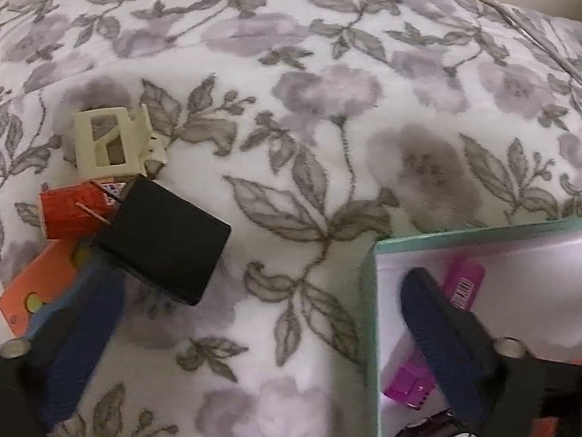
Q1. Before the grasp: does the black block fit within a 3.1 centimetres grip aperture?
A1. no

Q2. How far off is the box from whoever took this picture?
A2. approx. 15.6 centimetres

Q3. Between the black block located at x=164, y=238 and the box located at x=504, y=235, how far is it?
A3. approx. 16.3 centimetres

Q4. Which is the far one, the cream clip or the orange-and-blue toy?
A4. the cream clip

